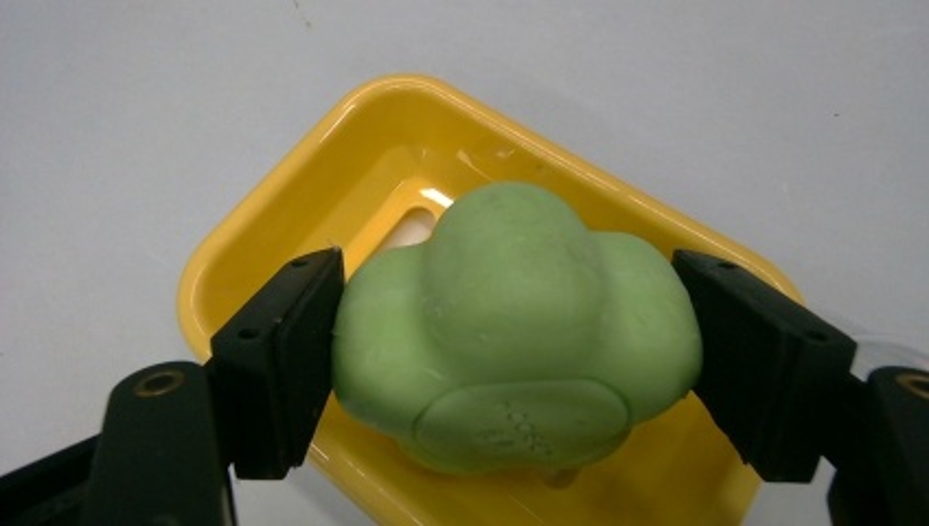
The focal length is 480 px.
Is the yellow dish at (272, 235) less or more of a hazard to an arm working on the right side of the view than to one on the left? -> Less
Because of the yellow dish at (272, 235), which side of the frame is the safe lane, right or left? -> Right
